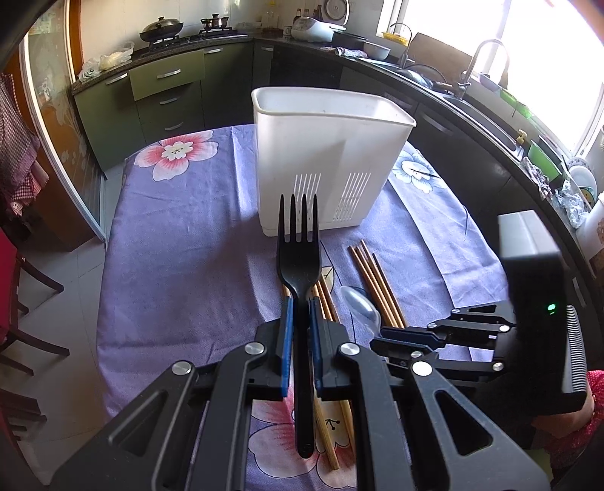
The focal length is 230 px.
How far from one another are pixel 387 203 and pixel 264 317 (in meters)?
0.248

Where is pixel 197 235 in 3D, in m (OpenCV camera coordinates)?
(-0.125, -0.015, 0.266)

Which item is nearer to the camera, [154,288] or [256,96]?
[256,96]

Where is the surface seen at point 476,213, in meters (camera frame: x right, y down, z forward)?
(0.620, -0.119, 0.635)

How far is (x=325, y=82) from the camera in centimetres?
92.4

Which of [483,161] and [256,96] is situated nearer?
[256,96]

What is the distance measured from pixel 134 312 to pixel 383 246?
0.314 m

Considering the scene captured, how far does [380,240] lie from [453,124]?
62.4 centimetres

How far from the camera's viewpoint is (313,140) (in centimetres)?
17.0

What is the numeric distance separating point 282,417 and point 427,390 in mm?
171

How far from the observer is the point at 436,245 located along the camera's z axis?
1.000 ft

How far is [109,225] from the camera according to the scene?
106.3 cm

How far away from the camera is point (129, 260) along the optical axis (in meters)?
0.233

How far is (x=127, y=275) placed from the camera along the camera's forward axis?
222mm

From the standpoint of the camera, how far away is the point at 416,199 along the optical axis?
1.175ft

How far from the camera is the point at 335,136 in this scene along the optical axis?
0.560 feet

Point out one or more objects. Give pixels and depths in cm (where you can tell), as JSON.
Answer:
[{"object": "black plastic fork", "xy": [298, 261], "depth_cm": 13.2}, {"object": "white slotted utensil holder", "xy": [325, 151], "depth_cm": 18.3}, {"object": "sink", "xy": [487, 121]}]

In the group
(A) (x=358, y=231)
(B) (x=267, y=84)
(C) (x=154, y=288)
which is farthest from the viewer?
(B) (x=267, y=84)
